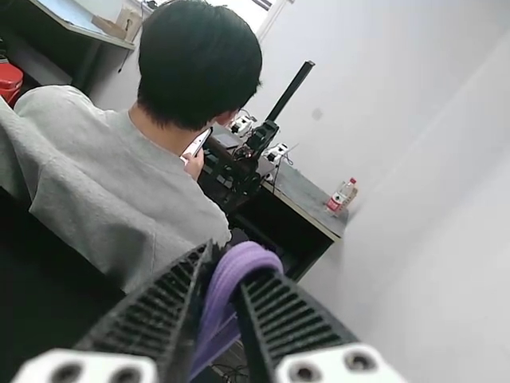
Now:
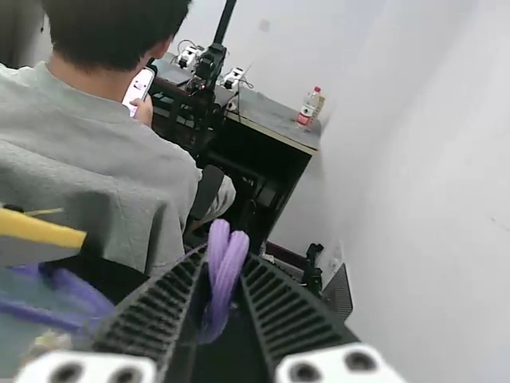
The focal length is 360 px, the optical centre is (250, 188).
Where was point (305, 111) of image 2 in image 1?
[337, 198]
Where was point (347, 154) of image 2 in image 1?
[370, 249]
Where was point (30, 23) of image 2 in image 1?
[112, 62]
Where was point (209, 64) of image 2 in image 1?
[261, 137]
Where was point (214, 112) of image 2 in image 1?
[253, 179]
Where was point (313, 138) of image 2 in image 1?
[339, 225]
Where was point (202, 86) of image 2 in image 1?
[249, 155]
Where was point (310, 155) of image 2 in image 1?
[332, 241]
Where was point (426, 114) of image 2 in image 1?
[455, 231]
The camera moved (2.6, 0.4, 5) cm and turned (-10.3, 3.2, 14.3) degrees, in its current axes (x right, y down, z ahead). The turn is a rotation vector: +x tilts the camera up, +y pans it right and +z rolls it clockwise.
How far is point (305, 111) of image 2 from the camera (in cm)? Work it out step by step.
In image 1: (337, 198)
Lens distortion: small
With the camera's turn undone = (337, 198) rotated by (10.3, -3.2, -14.3) degrees = (309, 114)
Shift in x = 309 − 305 = 4 px, too small to triangulate
Estimated depth ≈ 196.5 cm
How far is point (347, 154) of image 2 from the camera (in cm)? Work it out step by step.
In image 1: (370, 249)
Lens distortion: small
With the camera's turn undone = (370, 249) rotated by (10.3, -3.2, -14.3) degrees = (351, 156)
Shift in x = 351 − 347 = 4 px, too small to triangulate
Estimated depth ≈ 188.0 cm
